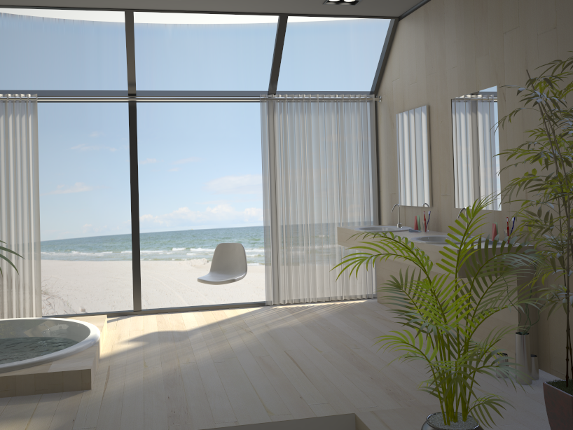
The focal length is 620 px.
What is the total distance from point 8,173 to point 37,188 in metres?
0.29

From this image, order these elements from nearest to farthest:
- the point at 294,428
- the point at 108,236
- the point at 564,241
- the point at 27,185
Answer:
the point at 564,241 < the point at 294,428 < the point at 27,185 < the point at 108,236

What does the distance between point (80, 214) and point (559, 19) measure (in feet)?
44.9

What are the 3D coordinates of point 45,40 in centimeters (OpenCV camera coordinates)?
(-596, -430, 1495)

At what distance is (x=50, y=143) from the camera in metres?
15.1

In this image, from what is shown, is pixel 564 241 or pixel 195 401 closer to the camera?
pixel 564 241

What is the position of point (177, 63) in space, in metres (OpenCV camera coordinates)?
(-2.86, -3.98, 15.99)

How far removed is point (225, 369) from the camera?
163 inches

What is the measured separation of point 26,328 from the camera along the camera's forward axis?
512 centimetres

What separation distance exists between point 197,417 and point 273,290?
2936 millimetres

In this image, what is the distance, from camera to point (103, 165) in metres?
15.6

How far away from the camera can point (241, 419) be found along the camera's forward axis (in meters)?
3.27

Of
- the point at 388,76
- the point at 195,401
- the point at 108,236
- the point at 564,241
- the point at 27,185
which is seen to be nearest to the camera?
the point at 564,241

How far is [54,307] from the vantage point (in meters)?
15.3

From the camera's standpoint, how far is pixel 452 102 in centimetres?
488

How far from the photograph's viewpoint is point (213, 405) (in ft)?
11.4

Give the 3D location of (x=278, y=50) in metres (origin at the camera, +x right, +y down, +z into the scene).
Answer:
(-0.08, -1.56, 5.80)

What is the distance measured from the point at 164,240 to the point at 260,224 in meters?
2.53

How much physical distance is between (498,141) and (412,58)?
156 cm

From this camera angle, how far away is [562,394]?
109 inches

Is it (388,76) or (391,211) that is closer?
(391,211)

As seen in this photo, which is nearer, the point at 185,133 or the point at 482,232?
the point at 482,232

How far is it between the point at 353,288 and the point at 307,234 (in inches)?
28.9
